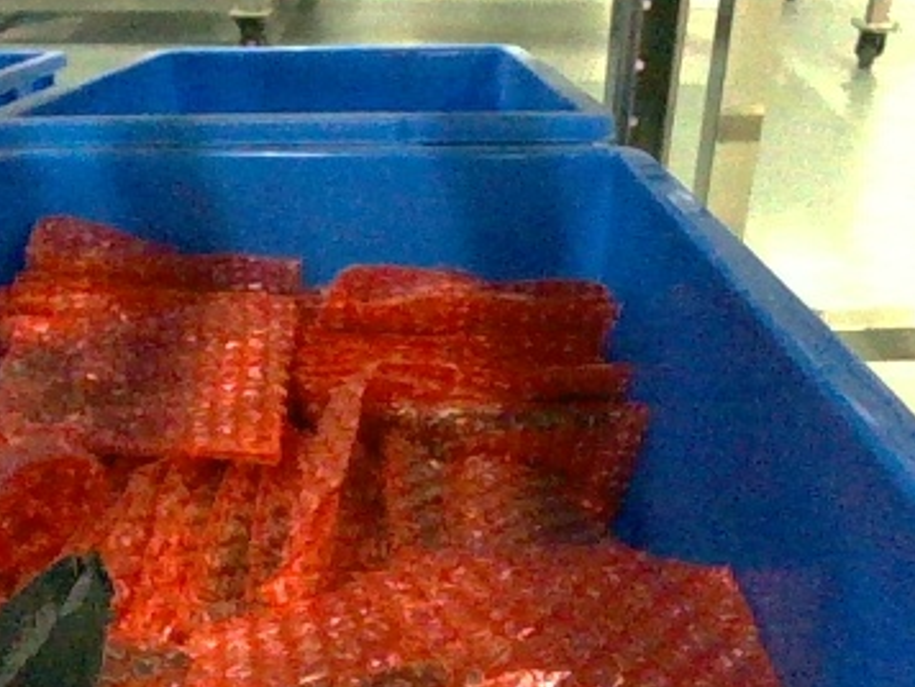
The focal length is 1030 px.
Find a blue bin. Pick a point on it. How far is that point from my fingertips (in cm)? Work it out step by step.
Where the fingertips would meet: pixel (512, 583), depth ≈ 10.1 cm
Blue bin: pixel (457, 93), depth ≈ 99.4 cm
Forward = object depth - fingertip depth = 99.4 - 10.1 = 89.3 cm
Right of the fingertips ≈ 2.6 cm
Down from the fingertips ≈ -27.1 cm
Straight-line distance = √(forward² + right² + down²) = √(89.3² + 2.6² + (-27.1)²) = 93.4 cm
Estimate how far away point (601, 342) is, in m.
0.487
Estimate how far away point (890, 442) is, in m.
0.238
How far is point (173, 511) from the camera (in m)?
0.365
